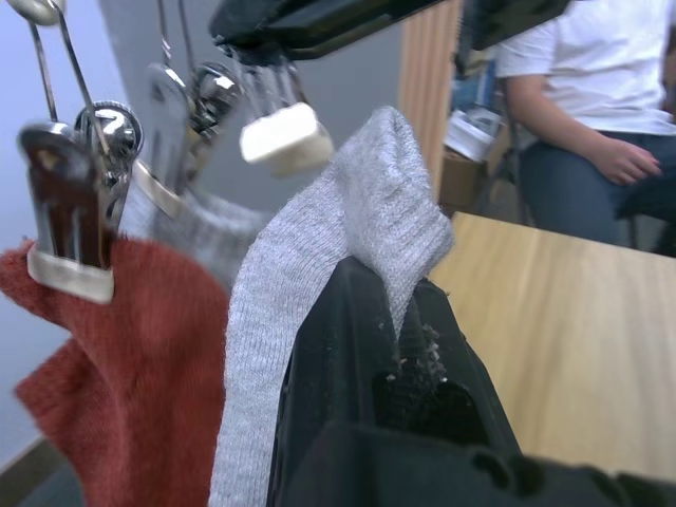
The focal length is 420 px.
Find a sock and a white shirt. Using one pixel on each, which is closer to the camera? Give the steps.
Sock: pixel (370, 208), depth ≈ 8.6 cm
White shirt: pixel (599, 53), depth ≈ 91.0 cm
Depths: 8.6 < 91.0
Answer: sock
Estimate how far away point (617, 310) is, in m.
0.325
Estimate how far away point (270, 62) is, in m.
0.115
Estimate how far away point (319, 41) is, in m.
0.108
